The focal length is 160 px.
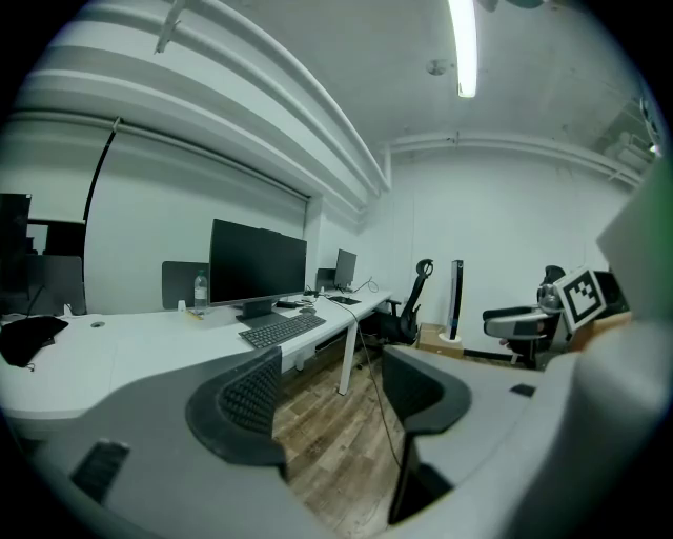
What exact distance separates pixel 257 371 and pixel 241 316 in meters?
0.818

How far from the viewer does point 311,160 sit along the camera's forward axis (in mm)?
1333

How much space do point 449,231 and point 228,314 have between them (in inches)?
98.95

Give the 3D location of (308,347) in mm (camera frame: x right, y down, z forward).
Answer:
(-122, 347, 645)

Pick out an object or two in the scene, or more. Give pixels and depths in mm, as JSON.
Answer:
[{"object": "keyboard", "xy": [282, 330], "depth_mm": 630}]

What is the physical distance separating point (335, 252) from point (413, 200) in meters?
1.419

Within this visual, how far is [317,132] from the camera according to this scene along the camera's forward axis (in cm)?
97.2

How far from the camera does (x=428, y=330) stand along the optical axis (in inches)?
68.53

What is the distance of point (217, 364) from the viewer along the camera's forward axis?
5.3 centimetres

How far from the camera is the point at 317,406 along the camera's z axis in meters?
0.996

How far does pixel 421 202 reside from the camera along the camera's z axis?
2.084 meters

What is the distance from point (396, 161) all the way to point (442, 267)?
185.6 cm

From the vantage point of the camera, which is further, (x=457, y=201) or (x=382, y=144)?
(x=382, y=144)

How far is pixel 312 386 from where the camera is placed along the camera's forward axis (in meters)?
1.222

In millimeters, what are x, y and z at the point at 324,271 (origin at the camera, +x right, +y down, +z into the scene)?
(-130, 29, 1671)

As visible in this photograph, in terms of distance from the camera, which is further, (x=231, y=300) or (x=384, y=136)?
(x=384, y=136)

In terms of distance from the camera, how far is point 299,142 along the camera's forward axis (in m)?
1.124

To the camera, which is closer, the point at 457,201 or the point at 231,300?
the point at 231,300
